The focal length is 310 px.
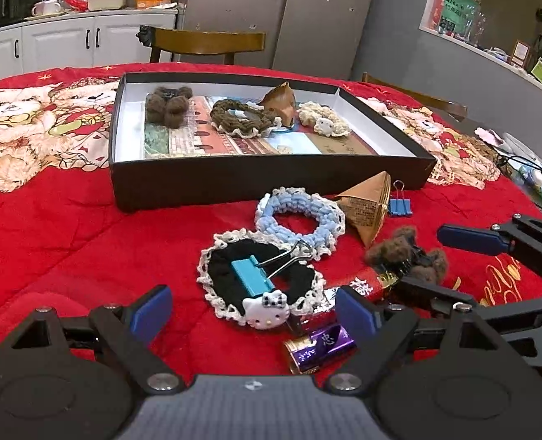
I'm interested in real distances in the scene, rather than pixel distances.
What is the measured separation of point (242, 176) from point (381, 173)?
0.108 meters

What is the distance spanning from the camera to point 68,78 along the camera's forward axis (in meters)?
0.389

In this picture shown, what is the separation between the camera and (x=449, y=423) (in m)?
0.042

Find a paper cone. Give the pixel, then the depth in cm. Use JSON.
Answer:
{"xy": [369, 206], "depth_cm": 22.9}

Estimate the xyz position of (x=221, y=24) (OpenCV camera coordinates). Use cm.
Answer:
(-21.5, -88.2, 118.2)

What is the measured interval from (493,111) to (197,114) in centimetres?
113.0

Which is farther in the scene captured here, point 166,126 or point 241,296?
point 166,126

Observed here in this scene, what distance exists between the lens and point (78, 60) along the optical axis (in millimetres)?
1289

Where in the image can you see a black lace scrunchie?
(222, 272)

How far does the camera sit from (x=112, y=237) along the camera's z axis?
7.35 inches

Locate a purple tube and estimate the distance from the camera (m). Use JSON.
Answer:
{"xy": [318, 349], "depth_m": 0.148}

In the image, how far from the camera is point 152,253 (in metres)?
0.185

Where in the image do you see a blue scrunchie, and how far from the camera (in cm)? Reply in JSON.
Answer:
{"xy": [299, 219], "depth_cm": 24.0}

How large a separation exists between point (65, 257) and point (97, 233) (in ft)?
0.095

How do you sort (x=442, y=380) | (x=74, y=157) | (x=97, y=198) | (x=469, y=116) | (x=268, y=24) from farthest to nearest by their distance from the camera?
(x=268, y=24) → (x=469, y=116) → (x=74, y=157) → (x=97, y=198) → (x=442, y=380)

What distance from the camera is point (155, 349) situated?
0.138 m

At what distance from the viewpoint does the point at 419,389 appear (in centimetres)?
5.3

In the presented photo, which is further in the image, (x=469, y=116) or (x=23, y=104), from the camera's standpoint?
(x=469, y=116)

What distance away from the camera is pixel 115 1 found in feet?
3.999

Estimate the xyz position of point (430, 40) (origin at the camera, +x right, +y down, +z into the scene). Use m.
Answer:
(0.740, -0.816, 1.098)

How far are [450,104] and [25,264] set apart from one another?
1.168 meters

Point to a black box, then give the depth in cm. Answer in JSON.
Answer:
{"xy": [256, 184], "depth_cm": 23.6}
